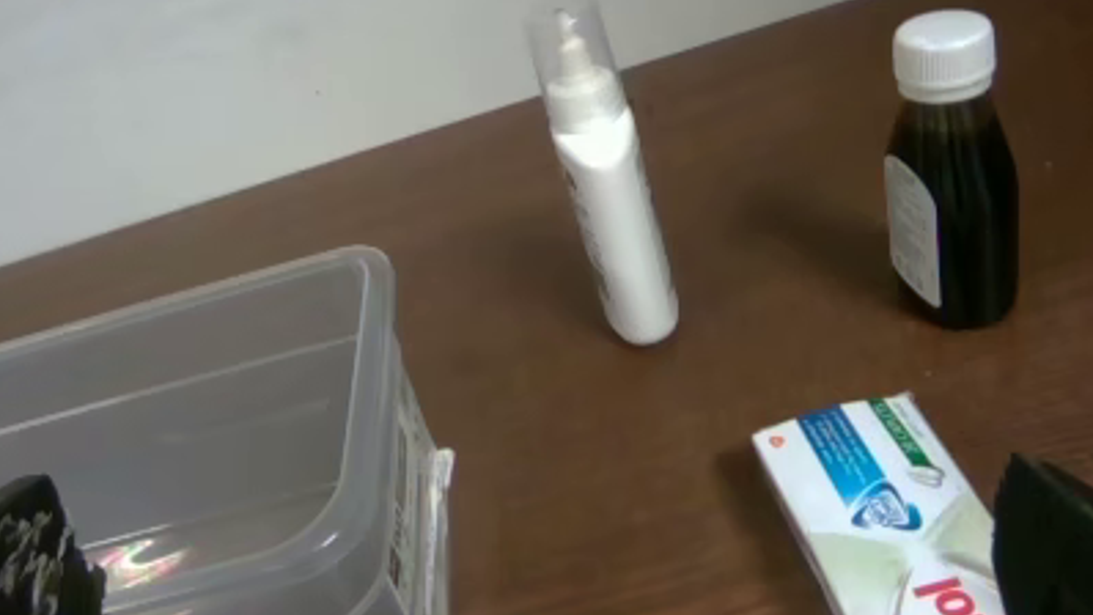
Input: If a person has spotted the dark bottle at [951, 207], is looking rightward in the picture the right advice for finding the white spray bottle at [605, 201]?
Output: No
Input: If a robot misplaced the dark bottle at [951, 207] onto the white spray bottle at [605, 201]'s location, which direction in the image fixes it, left or right?
Output: Right
